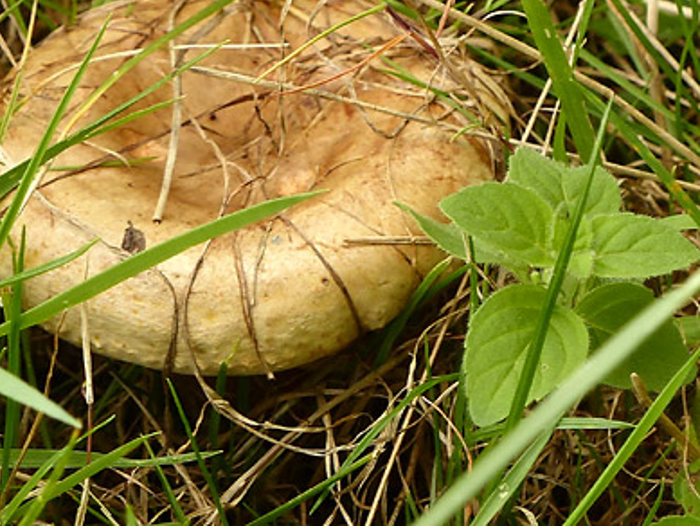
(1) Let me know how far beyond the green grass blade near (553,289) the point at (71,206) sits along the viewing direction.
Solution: Roughly 62 millimeters.
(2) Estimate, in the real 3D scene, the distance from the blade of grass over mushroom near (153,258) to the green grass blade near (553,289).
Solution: Roughly 75 millimeters.
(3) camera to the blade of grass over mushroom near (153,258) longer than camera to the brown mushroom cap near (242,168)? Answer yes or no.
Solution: No.
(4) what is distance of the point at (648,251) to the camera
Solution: Roughly 326 millimeters.
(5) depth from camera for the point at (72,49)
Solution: Roughly 427 millimeters.
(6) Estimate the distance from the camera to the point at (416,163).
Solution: Roughly 384 millimeters.
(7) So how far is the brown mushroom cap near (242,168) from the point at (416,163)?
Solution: Roughly 47 millimeters.
